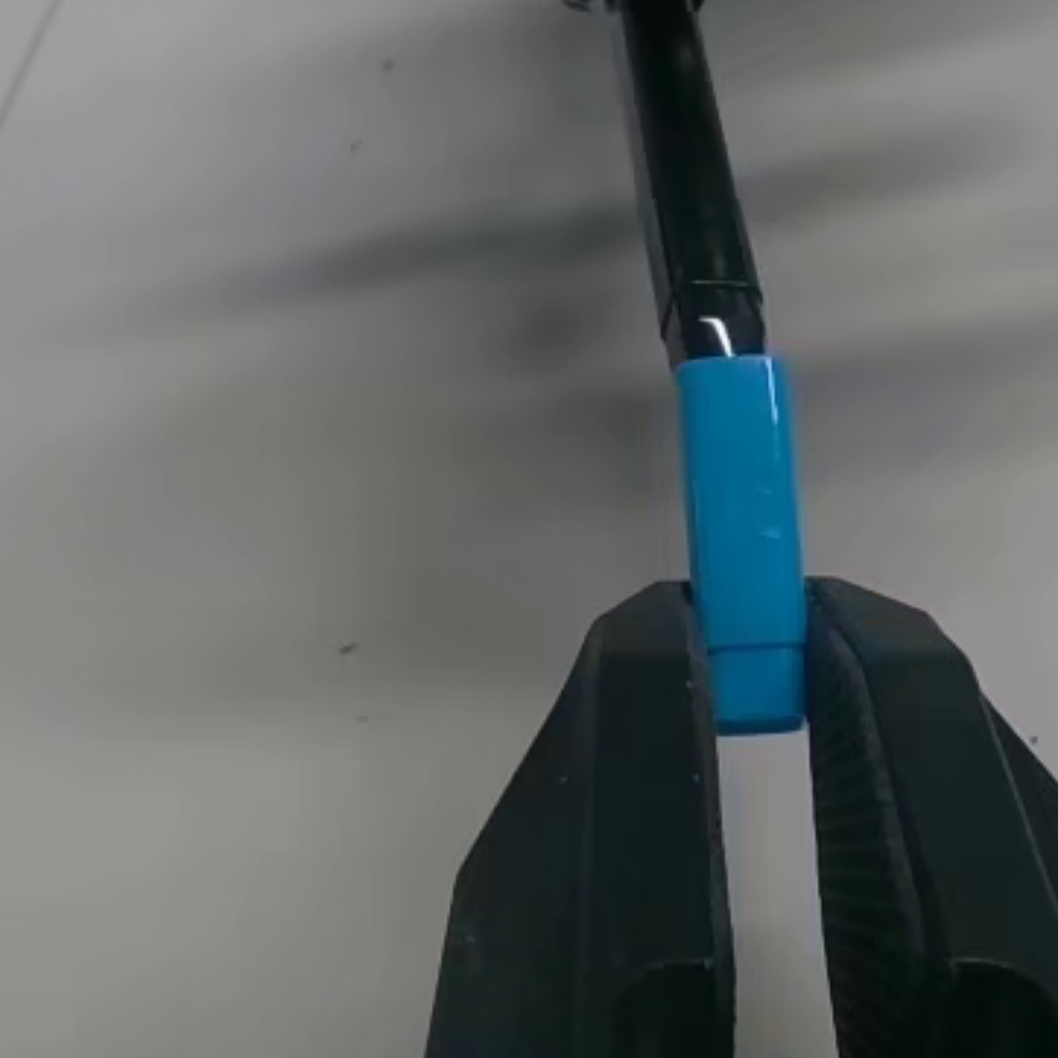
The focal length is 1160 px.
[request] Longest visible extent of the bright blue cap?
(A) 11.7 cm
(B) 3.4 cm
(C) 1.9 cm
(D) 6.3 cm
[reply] (B)
